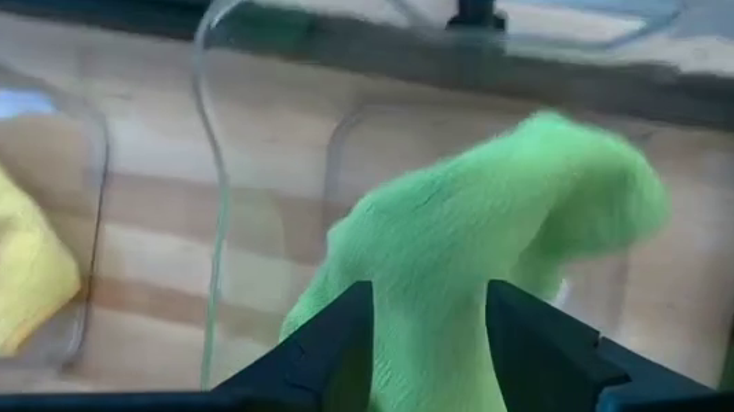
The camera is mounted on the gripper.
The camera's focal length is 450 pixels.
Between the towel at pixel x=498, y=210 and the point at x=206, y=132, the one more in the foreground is the towel at pixel x=498, y=210.
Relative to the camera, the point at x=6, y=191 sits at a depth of 219 mm.
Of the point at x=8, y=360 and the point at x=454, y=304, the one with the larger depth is the point at x=8, y=360.
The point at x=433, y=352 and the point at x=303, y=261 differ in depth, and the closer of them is the point at x=433, y=352.
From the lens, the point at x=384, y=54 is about 213 mm away.
